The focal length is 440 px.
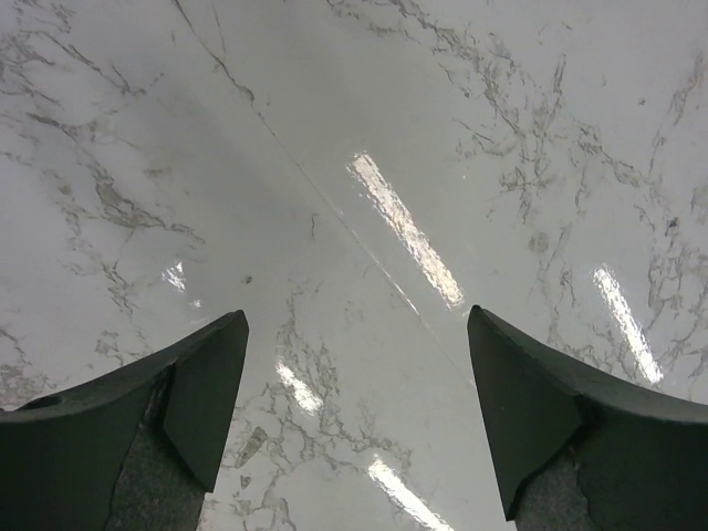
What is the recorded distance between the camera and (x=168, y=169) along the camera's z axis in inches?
7.32

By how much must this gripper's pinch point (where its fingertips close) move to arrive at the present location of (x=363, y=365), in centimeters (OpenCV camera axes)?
(0.3, 3.5, 8.6)

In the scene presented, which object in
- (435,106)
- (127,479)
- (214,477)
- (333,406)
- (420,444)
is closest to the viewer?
(127,479)

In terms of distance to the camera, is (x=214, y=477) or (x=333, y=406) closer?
(x=214, y=477)

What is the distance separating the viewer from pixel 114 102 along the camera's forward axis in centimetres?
17.4

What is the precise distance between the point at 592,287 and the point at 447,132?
13.6 centimetres

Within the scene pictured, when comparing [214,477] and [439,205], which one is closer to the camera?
[214,477]

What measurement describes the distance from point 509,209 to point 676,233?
0.125m

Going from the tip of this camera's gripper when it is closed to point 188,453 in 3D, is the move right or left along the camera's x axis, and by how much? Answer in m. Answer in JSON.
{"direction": "left", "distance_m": 0.038}

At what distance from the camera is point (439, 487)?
0.273 m

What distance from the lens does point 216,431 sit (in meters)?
0.119

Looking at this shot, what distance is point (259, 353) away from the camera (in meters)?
0.218

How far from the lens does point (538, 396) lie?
0.092 meters

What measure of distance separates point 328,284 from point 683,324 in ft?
0.822

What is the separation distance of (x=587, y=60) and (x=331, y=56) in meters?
0.137

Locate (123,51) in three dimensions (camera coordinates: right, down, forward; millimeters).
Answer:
(-94, -86, 171)

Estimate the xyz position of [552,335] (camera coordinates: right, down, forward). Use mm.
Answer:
(118, 42, 265)

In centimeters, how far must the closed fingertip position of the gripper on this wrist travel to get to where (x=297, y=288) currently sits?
7.2

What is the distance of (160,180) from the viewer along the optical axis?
0.186 meters

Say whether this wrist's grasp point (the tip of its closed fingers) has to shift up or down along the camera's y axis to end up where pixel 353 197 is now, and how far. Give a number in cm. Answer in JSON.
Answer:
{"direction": "up", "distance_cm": 5.2}

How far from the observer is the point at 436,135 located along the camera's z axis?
213 mm

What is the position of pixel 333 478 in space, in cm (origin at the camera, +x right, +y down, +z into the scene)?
(-1.5, 12.2, 24.9)

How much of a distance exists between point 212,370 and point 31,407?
1.84 inches

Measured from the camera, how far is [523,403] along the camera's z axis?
100mm

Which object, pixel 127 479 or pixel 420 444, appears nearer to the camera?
pixel 127 479

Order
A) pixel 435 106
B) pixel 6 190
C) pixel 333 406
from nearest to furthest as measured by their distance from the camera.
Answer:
pixel 6 190 < pixel 435 106 < pixel 333 406

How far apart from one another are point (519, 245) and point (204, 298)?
16.9 centimetres
